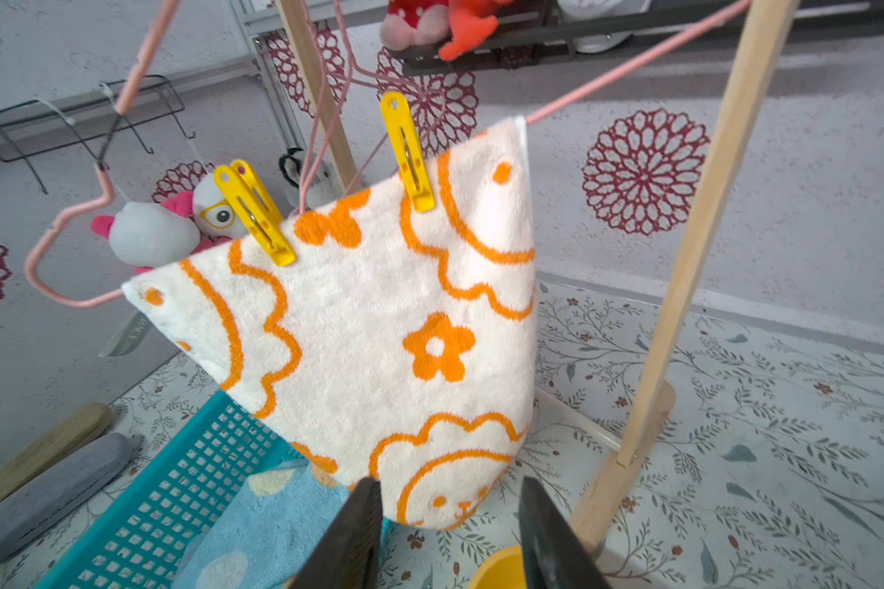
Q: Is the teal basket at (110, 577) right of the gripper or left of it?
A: Left.
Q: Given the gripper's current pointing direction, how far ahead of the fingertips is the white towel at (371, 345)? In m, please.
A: Around 0.132 metres.
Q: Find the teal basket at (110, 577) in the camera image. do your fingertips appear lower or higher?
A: Higher.
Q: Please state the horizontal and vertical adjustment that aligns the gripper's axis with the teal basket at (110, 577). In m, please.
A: Left: 0.306 metres, down: 0.258 metres.
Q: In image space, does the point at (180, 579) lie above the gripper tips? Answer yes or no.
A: No.
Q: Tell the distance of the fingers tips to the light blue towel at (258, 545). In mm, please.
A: Around 310 millimetres.
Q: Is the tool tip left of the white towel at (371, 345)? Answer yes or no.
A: No.
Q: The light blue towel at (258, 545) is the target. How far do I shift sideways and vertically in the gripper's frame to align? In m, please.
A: Left: 0.171 metres, down: 0.230 metres.
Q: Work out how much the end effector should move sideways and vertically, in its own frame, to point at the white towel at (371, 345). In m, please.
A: Left: 0.053 metres, down: 0.040 metres.
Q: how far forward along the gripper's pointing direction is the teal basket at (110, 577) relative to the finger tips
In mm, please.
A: Around 110 millimetres.
